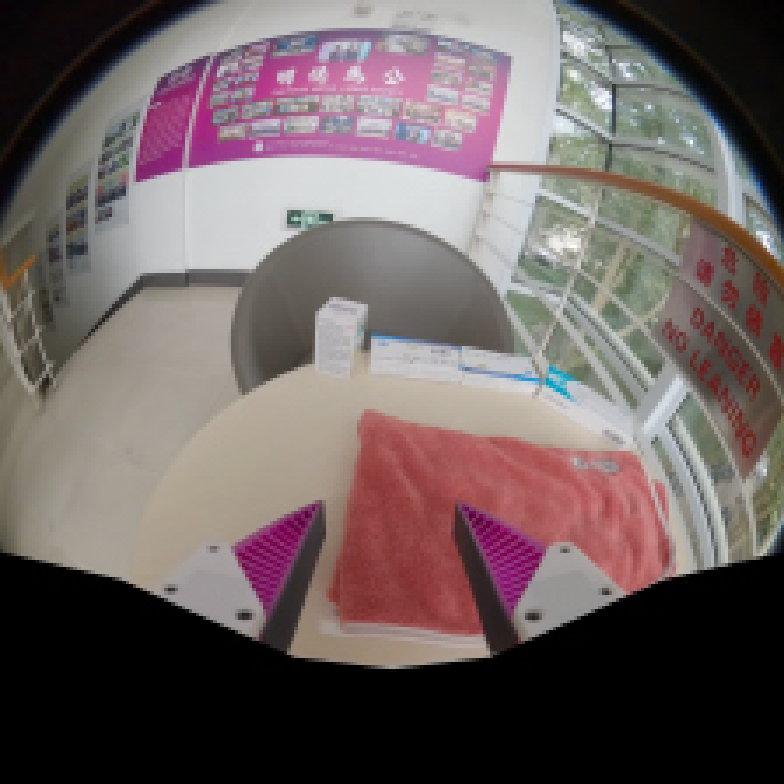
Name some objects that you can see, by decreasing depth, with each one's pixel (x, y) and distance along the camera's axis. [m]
green exit sign: [295, 218], 1.809 m
metal railing: [512, 194], 1.612 m
gray chair: [414, 285], 0.920 m
white box: [488, 369], 0.367 m
white box: [561, 390], 0.358 m
white box: [390, 355], 0.354 m
white box: [337, 323], 0.298 m
red towel: [400, 565], 0.163 m

